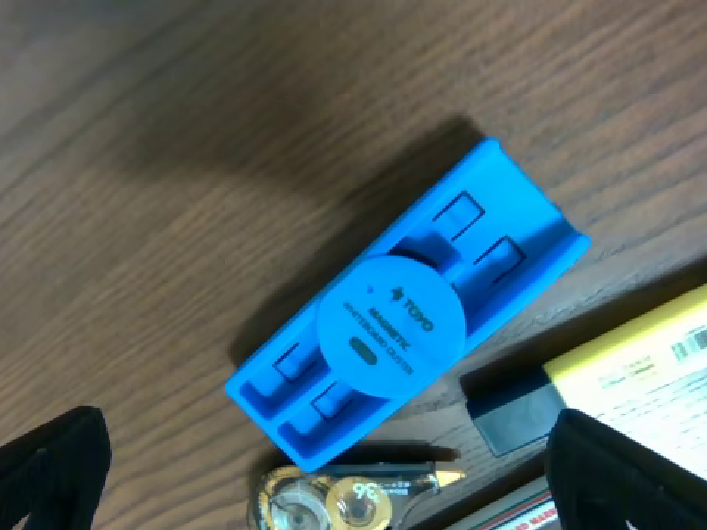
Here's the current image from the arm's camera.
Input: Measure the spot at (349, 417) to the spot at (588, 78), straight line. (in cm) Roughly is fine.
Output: Around 16 centimeters
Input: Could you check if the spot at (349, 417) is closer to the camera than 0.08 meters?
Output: No
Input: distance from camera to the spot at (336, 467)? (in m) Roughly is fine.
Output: Around 0.21 meters
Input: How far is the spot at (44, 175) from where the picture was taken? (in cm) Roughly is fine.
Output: Around 22 centimeters
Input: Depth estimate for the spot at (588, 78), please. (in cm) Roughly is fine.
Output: Around 18 centimeters
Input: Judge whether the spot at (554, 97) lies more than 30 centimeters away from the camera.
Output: No
